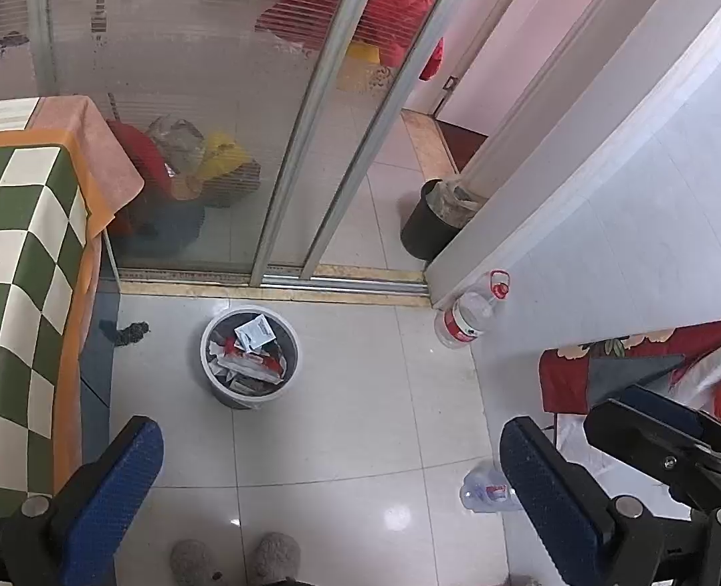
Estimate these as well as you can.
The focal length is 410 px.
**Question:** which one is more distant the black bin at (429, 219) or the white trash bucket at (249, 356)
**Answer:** the black bin

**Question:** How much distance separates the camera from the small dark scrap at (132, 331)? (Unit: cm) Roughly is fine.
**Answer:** 109 cm

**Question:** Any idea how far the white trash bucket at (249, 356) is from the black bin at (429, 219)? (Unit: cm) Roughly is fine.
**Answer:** 85 cm

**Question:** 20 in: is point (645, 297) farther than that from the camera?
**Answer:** yes

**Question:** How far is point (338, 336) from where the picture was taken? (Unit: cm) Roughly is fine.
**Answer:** 137 cm

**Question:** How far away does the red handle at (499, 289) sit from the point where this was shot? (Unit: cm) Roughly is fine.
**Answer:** 131 cm

